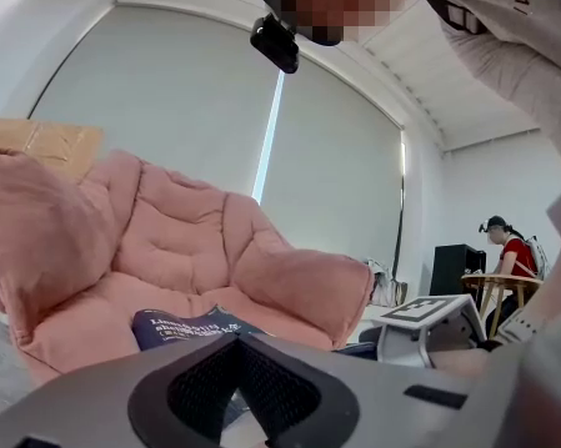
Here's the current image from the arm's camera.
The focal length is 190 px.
Operator: Please tell me the depth of the surface at (239, 169) as seen from the camera.
a: 1.12 m
b: 0.63 m
Robot: a
Operator: Please tell me the depth of the surface at (377, 283) as seen from the camera.
a: 1.52 m
b: 2.95 m
c: 0.78 m
Robot: a
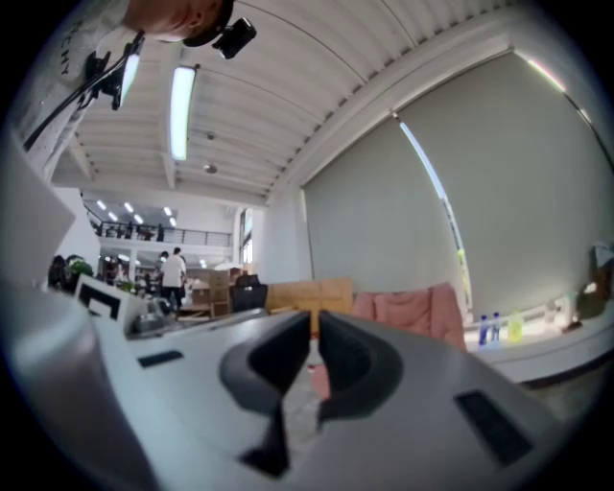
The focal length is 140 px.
Operator: Please tell me the depth of the surface at (216, 214) as seen from the camera.
a: 2.49 m
b: 3.70 m
c: 1.68 m
Robot: b
Operator: Please tell me the depth of the surface at (339, 250) as seen from the camera.
a: 1.63 m
b: 0.91 m
Robot: a
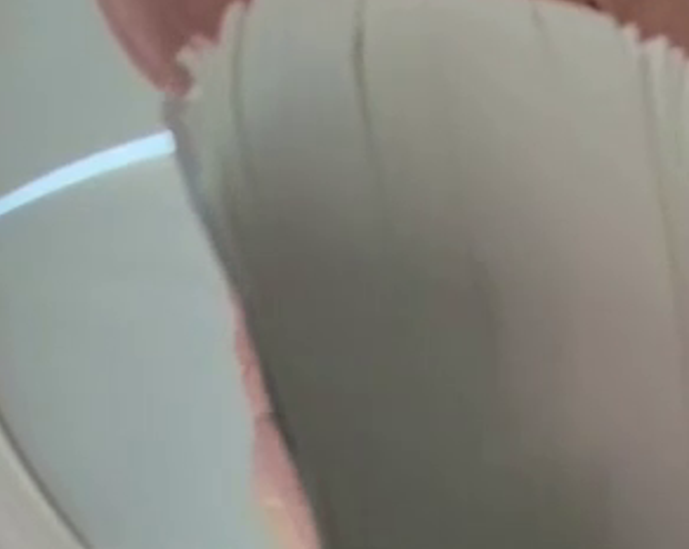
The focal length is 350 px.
Operator: Please tell me the depth of the surface at (270, 455) as seen from the camera.
a: 0.63 m
b: 1.02 m
c: 0.24 m
d: 0.39 m
Robot: a
Operator: Please tell me the depth of the surface at (197, 286) as seen from the camera.
a: 1.73 m
b: 1.09 m
c: 2.75 m
Robot: b
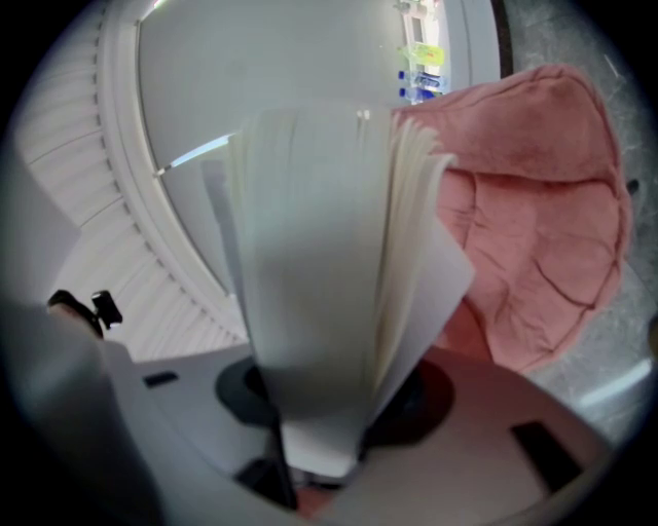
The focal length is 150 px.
Operator: Please tell me the depth of the surface at (223, 289) as seen from the camera.
a: 3.46 m
b: 1.82 m
c: 0.96 m
Robot: b
Operator: Please tell me the depth of the surface at (469, 295) as seen from the camera.
a: 0.34 m
b: 0.16 m
Robot: a
